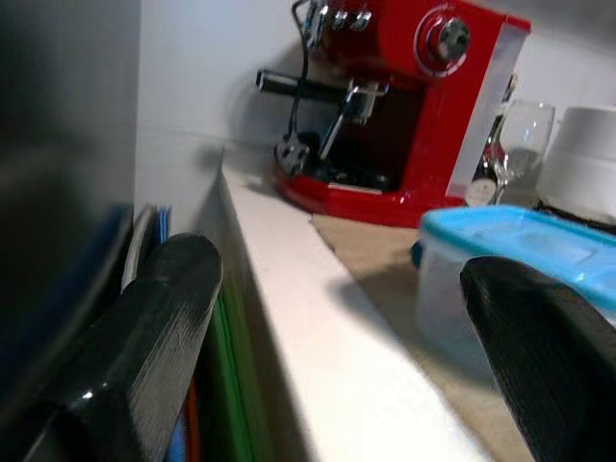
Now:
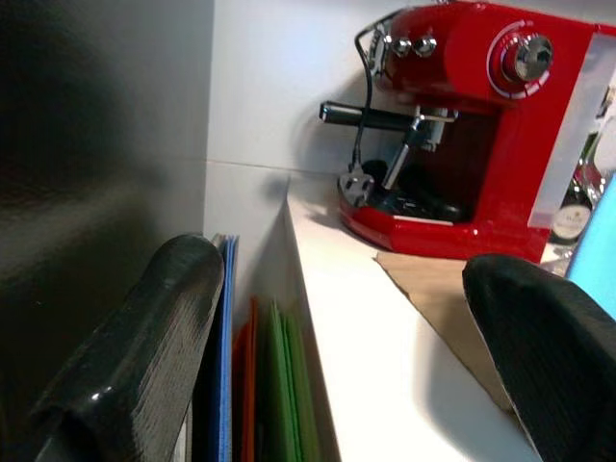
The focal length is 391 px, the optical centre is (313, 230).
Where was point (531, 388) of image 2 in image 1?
on the gripper
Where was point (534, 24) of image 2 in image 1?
[455, 9]
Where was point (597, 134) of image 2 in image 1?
[502, 116]
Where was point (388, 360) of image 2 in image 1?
[327, 309]
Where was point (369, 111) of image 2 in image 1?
[304, 82]
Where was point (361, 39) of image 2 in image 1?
[297, 9]
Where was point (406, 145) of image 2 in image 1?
[341, 116]
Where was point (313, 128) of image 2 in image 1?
[249, 97]
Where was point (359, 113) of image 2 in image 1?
[295, 83]
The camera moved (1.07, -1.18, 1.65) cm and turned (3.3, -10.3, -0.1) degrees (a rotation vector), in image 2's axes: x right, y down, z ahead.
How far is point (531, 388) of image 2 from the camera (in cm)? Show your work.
Match in image 1: it moves with the camera, so can't triangulate
Depth: about 7.6 cm
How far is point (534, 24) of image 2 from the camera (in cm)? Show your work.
Match in image 1: (455, 9)
Lens distortion: small
Without the rotation = (455, 9) rotated by (-3.3, 10.3, 0.1) degrees = (535, 21)
Disparity in y = 21 - 24 = -3 px, too small to triangulate
Depth: about 38.6 cm
